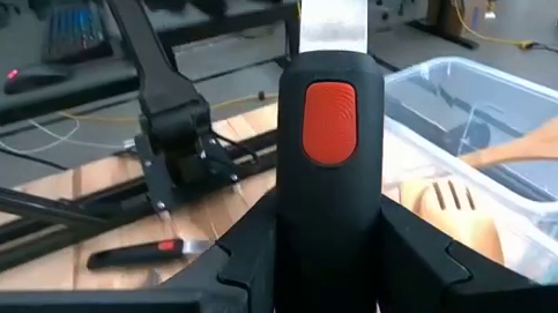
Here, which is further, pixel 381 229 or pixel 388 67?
pixel 388 67

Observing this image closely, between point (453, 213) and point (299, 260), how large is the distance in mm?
222

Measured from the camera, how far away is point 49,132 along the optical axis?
2.565m

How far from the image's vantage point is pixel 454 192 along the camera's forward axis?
0.286 meters

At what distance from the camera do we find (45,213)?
0.469m

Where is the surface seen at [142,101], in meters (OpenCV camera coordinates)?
(-0.171, -0.070, 0.472)

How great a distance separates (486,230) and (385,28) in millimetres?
3451

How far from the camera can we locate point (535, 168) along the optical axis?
461 mm

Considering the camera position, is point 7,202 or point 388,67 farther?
point 388,67

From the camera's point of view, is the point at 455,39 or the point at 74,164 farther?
the point at 455,39

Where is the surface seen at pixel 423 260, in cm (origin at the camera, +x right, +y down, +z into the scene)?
(2.6, 1.9, 6.6)

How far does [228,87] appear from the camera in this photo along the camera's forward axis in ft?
9.113

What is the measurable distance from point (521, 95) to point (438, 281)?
1.529 feet

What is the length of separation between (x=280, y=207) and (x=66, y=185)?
62.4 cm

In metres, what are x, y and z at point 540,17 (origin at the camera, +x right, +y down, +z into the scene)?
(2.262, -1.201, 3.094)

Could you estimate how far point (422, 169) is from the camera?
381 millimetres

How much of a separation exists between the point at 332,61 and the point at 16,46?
117.5 centimetres

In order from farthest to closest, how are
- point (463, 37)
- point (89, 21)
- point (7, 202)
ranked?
point (463, 37), point (89, 21), point (7, 202)

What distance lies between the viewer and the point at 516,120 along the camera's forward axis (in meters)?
0.455

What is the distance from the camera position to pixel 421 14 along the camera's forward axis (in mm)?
3418

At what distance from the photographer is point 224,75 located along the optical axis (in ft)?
9.687

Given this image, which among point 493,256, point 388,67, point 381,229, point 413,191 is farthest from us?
point 388,67

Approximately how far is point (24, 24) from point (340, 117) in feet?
4.562
